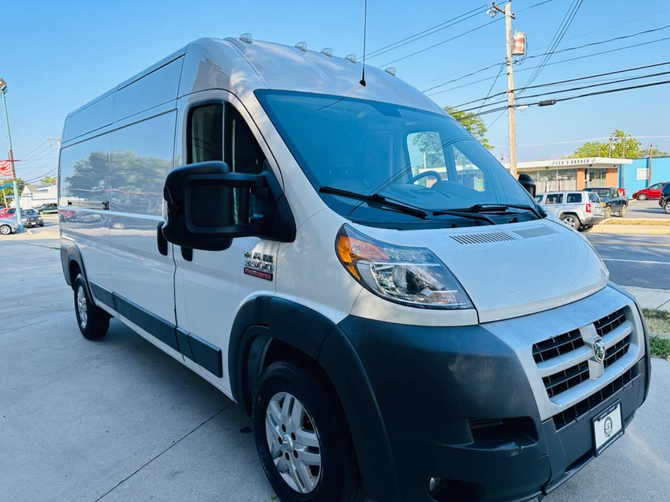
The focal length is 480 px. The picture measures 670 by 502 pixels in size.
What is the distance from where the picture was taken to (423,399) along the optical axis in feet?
5.92

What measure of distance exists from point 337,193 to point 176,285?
1620 millimetres

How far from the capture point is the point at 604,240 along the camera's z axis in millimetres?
15492

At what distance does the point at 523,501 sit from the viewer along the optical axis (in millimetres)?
1890

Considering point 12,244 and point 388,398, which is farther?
point 12,244

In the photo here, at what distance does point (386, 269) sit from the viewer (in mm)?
1962

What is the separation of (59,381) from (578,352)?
4314 mm

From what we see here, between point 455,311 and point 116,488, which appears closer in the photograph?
point 455,311

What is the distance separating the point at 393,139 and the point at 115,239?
2.77 meters

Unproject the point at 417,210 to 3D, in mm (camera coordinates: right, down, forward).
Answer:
(389, -190, 2275)

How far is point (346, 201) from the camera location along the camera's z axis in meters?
2.22

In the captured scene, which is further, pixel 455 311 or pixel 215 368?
pixel 215 368

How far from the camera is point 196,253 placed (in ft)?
10.1

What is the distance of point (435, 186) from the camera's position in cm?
273

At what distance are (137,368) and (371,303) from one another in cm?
351

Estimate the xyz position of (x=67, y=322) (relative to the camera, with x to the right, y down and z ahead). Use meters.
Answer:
(-3.64, 0.97, 6.58)

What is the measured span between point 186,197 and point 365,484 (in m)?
1.45

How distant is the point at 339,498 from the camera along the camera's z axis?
2.13m

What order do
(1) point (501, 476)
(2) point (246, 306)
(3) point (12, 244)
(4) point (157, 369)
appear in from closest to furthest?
(1) point (501, 476)
(2) point (246, 306)
(4) point (157, 369)
(3) point (12, 244)

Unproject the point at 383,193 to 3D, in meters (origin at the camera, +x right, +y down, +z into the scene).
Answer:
(0.24, -0.28, 2.38)

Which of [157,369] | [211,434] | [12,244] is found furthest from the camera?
[12,244]

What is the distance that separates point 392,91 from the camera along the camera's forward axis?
3244 mm

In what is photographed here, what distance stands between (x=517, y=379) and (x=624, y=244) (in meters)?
14.5
